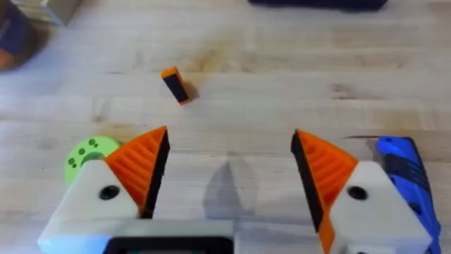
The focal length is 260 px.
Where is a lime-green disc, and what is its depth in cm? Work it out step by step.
Position in the image: (88, 151)
Edge pixels: (64, 170), (109, 137)
Apparent span = sqrt((109 - 64)^2 + (170 - 137)^2) = 56 px
Real span: about 7.8 cm
Depth = focal length * real span / apparent span = 260 * 7.8 / 56 = 36.2 cm
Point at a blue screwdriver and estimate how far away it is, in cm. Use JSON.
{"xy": [402, 166], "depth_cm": 31.8}
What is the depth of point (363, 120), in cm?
37.5
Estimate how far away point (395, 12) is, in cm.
43.3
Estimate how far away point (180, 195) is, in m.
0.362
